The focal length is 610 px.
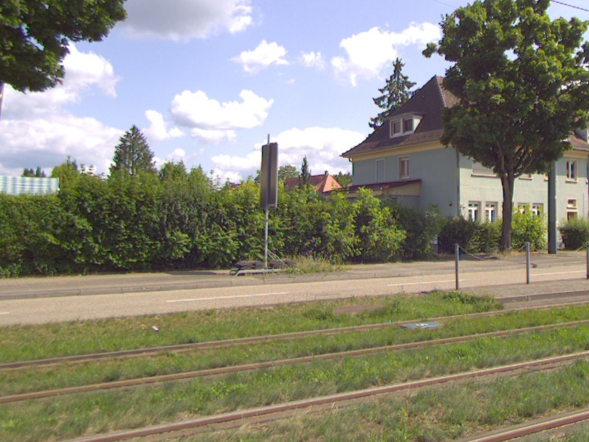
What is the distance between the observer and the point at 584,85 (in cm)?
2836

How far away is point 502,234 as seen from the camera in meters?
27.7

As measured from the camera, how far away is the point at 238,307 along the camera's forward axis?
32.6ft

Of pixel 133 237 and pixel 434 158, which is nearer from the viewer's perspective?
pixel 133 237

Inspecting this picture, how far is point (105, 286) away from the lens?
13.9 m

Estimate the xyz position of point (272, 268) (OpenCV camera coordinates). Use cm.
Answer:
(-63, 133, 1823)

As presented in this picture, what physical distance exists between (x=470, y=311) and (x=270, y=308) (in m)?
3.14

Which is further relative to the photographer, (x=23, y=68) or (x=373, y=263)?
(x=373, y=263)

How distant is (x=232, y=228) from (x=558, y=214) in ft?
73.5

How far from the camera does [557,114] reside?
85.2 ft

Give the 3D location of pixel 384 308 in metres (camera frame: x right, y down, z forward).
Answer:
(1.50, 1.38, 10.05)

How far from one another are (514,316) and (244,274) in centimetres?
954

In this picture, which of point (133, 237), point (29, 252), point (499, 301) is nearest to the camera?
point (499, 301)

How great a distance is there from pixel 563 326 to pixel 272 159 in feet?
41.2

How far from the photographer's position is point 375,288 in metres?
11.9

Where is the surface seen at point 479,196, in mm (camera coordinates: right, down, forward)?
(11069, -1398, 35800)

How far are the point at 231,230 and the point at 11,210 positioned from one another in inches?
269

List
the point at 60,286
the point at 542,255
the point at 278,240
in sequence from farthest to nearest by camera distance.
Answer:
the point at 542,255
the point at 278,240
the point at 60,286

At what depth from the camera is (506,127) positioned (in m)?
27.8

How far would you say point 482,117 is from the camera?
84.4 feet

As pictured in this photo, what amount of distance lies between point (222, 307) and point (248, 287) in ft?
10.7

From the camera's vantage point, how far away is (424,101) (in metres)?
38.7

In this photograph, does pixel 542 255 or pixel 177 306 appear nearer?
pixel 177 306
